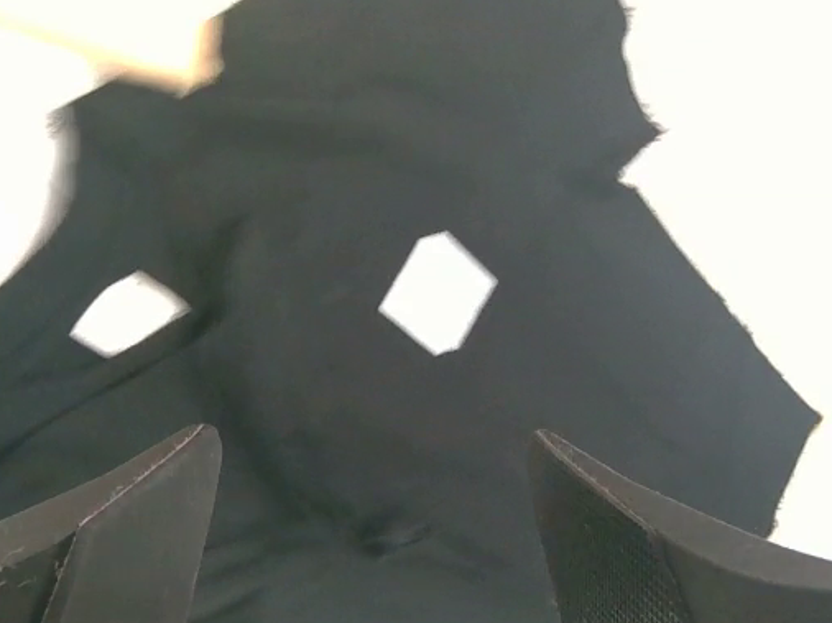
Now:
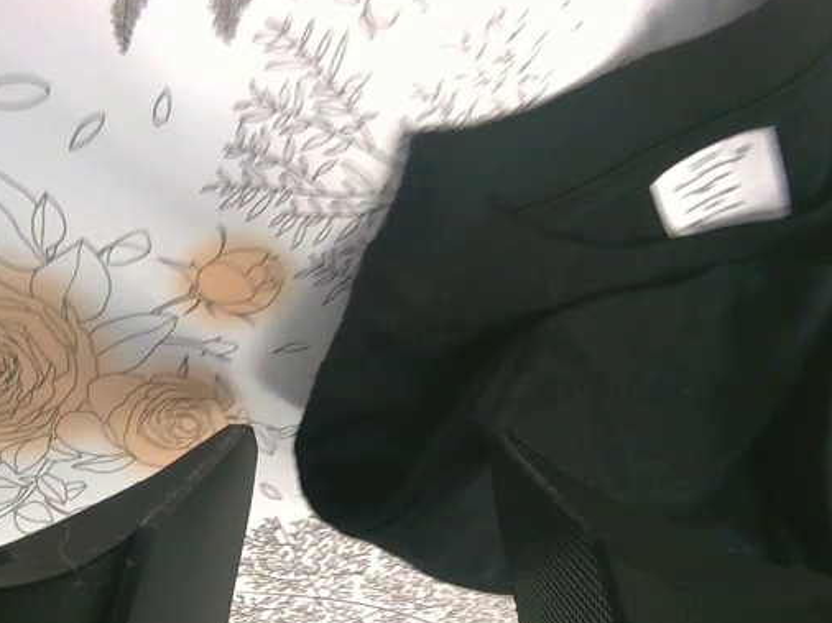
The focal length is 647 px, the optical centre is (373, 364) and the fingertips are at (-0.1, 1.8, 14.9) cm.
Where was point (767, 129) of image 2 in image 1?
[135, 272]
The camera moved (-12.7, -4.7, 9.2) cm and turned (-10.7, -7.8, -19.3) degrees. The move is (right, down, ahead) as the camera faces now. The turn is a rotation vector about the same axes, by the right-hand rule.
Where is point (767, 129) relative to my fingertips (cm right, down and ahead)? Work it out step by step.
Same point in image 1: (135, 272)
Lens distortion: small
Without the rotation = (135, 272) rotated by (10.7, 7.8, 19.3) degrees = (284, 90)
Shift in x = 284 - 767 = -483 px
Pixels from centre = 284 - 373 = -89 px
Depth = (focal length * move right - pixels from centre * move ahead) / shift = (647 * (-12.7) - (-89) * 9.2) / (-483) = (-8216.9 - (-818.8)) / (-483) = -7398.1 / (-483) = 15.3 cm
Right of the camera ≈ 9.5 cm
Down from the camera ≈ -5.7 cm
Offset = (right, down, depth) - fingertips = (9.5, -5.7, 15.3) - (-0.1, 1.8, 14.9) = (9.6, -7.5, 0.4) cm
Between the fingers? no
